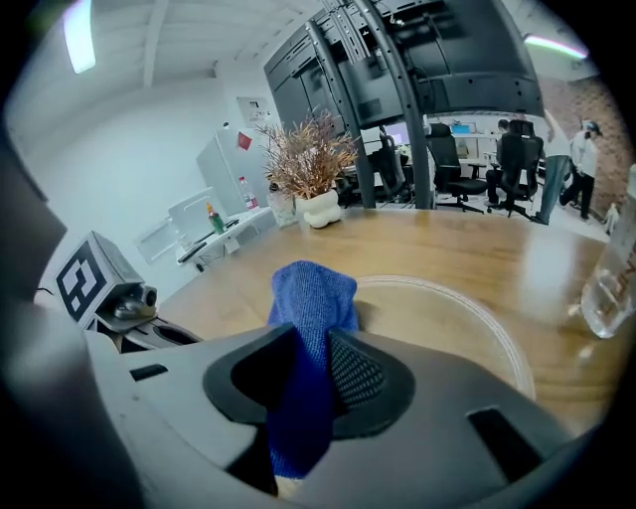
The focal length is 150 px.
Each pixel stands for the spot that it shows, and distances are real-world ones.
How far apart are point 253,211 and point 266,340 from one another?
876 mm

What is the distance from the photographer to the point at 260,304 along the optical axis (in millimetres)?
215

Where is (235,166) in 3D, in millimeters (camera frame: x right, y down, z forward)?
(-704, -754, 1138)

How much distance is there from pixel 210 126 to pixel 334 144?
6.435 feet

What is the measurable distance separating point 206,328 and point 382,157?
1.852m

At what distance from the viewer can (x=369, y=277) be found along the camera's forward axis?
0.184 m

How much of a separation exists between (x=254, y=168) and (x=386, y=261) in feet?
5.009

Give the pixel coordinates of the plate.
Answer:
(477,313)

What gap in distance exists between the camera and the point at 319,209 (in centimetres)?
36.4

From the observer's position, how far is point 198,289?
0.324m

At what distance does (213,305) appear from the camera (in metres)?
0.248

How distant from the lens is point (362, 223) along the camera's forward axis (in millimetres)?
340

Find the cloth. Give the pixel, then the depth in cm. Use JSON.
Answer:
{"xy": [311, 298], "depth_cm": 11.1}

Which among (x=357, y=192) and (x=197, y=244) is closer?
(x=197, y=244)

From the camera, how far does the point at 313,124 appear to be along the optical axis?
238 mm

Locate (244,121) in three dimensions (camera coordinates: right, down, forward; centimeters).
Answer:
(-86.5, -161.7, 142.3)

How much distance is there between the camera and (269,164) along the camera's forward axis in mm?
321

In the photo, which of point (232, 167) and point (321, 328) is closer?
point (321, 328)

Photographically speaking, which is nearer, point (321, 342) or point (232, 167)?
point (321, 342)
